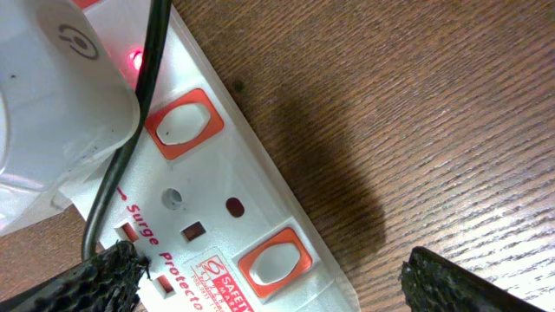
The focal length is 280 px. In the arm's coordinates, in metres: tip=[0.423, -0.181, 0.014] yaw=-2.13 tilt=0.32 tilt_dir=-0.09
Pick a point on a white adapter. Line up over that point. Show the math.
White adapter: at (52, 95)
Where the gripper would land: (274, 258)
Gap right in the picture ≈ -0.041 m
Gap up in the picture ≈ 0.052 m
Picture right, in the arm's axes = (cos(yaw), sin(yaw)) = (cos(-2.13), sin(-2.13)) = (-0.531, -0.848)
Picture up, in the arm's axes = (-sin(yaw), cos(yaw)) = (0.848, -0.531)
Move = gap right × picture right + gap up × picture up = -0.041 × (-0.531, -0.848) + 0.052 × (0.848, -0.531) = (0.066, 0.007) m
New position = tip + move = (0.423, -0.181) + (0.066, 0.007) = (0.489, -0.174) m
Distance to move = √(0.066² + 0.007²) = 0.066 m
Lined up before moving (within 0.02 m)? 0.066 ≥ 0.02, so no
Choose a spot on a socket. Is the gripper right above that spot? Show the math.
Socket: at (227, 177)
Where the gripper would land: (274, 258)
Gap right in the picture ≈ -0.014 m
Gap up in the picture ≈ 0.029 m
Picture right, in the arm's axes = (cos(yaw), sin(yaw)) = (cos(-2.13), sin(-2.13)) = (-0.531, -0.848)
Picture up, in the arm's axes = (-sin(yaw), cos(yaw)) = (0.848, -0.531)
Move = gap right × picture right + gap up × picture up = -0.014 × (-0.531, -0.848) + 0.029 × (0.848, -0.531) = (0.032, -0.004) m
New position = tip + move = (0.423, -0.181) + (0.032, -0.004) = (0.455, -0.185) m
Distance to move = √(0.032² + (-0.004)²) = 0.032 m
Lined up (within 0.02 m)? 0.032 ≥ 0.02, so no
